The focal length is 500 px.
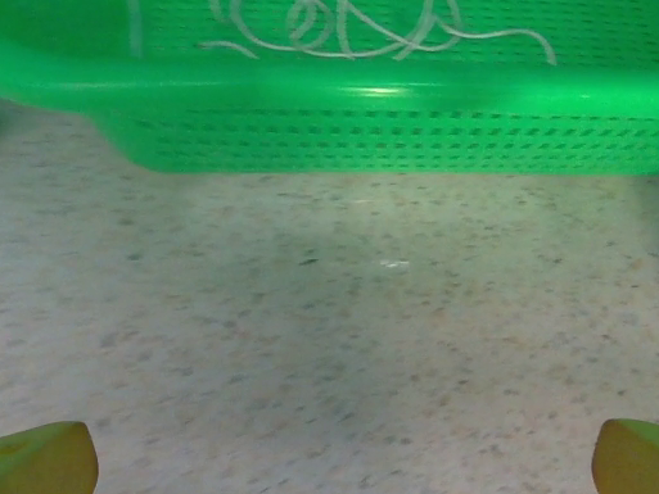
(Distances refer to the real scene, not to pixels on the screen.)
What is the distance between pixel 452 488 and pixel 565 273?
10.6cm

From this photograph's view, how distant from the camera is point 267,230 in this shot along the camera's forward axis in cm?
22.2

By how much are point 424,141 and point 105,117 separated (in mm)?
111

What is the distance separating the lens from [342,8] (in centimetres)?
27.3

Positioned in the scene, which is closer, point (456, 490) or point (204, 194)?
point (456, 490)

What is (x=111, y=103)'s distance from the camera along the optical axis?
0.134 meters

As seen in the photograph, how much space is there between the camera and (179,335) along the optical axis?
0.654 ft

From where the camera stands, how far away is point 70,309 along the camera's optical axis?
20.0cm

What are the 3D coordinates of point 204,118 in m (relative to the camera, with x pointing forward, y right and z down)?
(0.170, -0.042, -0.043)

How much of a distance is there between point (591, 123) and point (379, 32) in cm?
13.6

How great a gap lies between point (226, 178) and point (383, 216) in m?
0.073

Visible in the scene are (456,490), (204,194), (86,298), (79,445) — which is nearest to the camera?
(79,445)

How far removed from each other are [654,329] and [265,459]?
175 mm

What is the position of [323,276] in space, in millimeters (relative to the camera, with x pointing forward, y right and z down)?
(215, -3, 13)

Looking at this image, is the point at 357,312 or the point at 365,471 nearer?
the point at 365,471

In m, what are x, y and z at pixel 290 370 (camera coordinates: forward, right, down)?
(0.197, -0.015, 0.049)

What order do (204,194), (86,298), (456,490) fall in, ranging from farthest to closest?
1. (204,194)
2. (86,298)
3. (456,490)

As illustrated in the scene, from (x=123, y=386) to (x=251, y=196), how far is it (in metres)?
0.095

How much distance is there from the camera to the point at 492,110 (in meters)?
0.144

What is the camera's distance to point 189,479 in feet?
0.584

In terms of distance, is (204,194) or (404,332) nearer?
(404,332)

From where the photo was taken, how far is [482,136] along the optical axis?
18.0 centimetres

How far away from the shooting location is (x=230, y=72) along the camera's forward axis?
132mm
